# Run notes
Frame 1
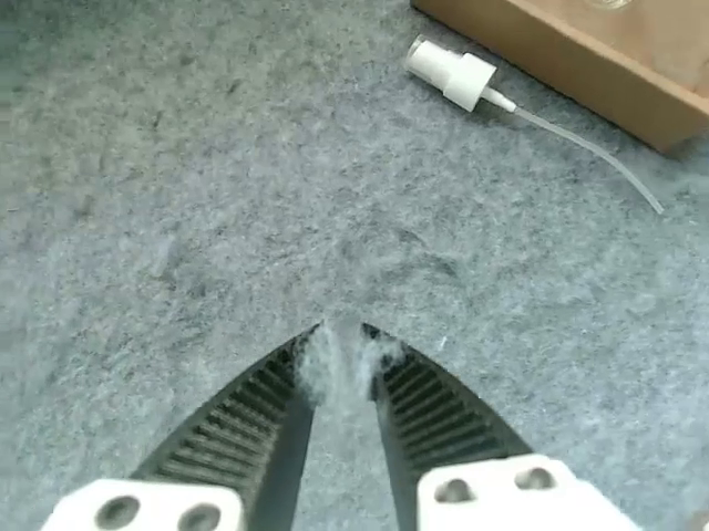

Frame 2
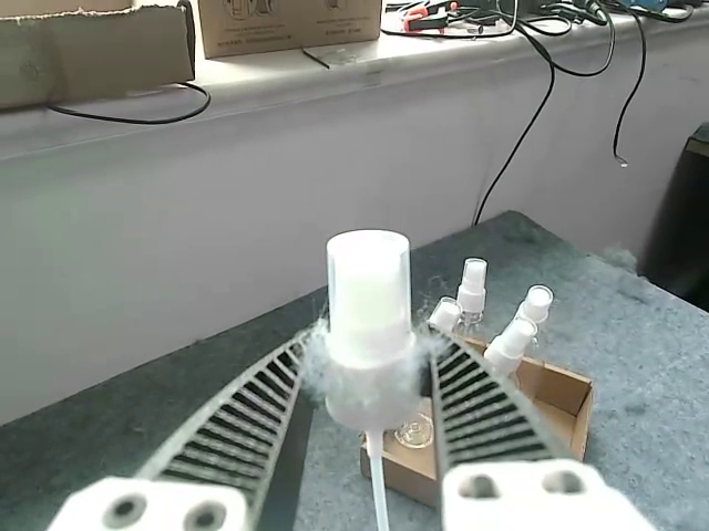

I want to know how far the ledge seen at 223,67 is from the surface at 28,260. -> About 218 millimeters, straight-line.
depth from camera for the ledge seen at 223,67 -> The ledge seen at 223,67 sits about 418 millimeters away.
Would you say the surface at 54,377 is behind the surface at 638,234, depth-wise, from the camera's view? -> nope
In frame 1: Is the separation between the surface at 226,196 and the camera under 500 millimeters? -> yep
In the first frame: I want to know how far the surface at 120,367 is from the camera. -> The surface at 120,367 sits about 240 millimeters away.
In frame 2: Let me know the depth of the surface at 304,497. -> Roughly 391 millimeters from the viewpoint.
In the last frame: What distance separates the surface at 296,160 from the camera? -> Roughly 496 millimeters.
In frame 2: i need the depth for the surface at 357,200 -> 573 millimeters from the camera.
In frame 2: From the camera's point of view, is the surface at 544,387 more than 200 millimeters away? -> yep
